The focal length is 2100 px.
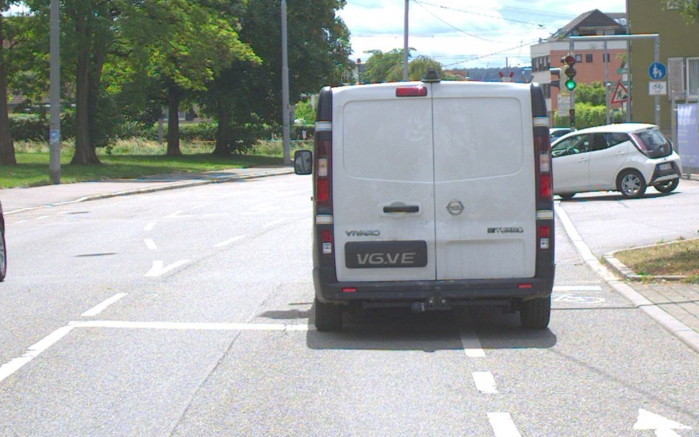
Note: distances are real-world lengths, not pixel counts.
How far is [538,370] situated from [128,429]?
138 inches

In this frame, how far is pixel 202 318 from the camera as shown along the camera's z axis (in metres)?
17.7

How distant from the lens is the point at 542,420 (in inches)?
448

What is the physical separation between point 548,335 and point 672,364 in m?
2.27

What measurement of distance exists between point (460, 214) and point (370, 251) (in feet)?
2.36

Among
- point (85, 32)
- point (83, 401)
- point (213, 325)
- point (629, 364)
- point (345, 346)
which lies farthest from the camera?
point (85, 32)

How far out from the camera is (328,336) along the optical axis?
1614 cm

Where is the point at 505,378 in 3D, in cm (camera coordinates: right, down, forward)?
(99, 101, 1339)

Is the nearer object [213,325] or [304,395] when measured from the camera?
[304,395]

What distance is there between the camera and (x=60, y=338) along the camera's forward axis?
51.1 feet

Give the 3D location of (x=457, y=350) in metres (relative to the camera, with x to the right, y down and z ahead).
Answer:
(0.77, 0.94, 15.08)

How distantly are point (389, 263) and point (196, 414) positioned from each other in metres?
4.33

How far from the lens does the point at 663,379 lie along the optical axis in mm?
13308

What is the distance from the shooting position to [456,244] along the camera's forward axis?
15.5 m

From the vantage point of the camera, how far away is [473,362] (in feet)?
46.8

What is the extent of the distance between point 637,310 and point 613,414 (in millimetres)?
6584

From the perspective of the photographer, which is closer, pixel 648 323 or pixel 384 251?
pixel 384 251

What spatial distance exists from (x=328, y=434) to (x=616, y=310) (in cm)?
771

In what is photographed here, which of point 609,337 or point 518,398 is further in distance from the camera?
point 609,337

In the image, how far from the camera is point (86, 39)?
72375 mm

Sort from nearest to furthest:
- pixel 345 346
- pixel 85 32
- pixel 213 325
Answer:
pixel 345 346 < pixel 213 325 < pixel 85 32

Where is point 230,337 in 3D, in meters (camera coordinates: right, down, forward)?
(-0.91, 0.90, 16.06)

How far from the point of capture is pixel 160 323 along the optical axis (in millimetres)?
16934
